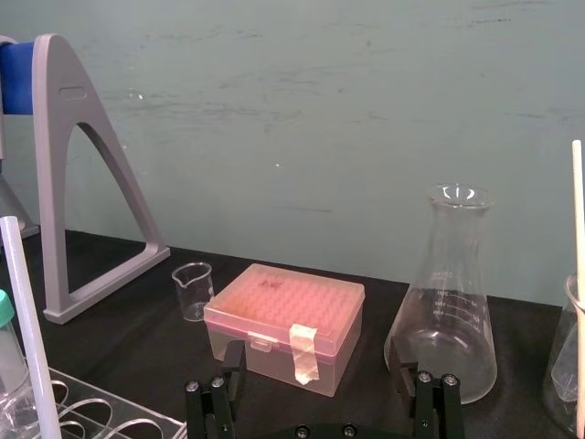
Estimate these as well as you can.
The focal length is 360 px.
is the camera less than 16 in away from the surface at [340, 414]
Yes
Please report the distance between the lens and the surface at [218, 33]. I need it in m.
0.650 m
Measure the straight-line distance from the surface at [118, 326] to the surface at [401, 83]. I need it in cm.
52.0 cm
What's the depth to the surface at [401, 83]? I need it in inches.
22.4 in
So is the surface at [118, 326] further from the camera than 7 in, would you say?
Yes
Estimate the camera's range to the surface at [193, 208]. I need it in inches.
32.9 in
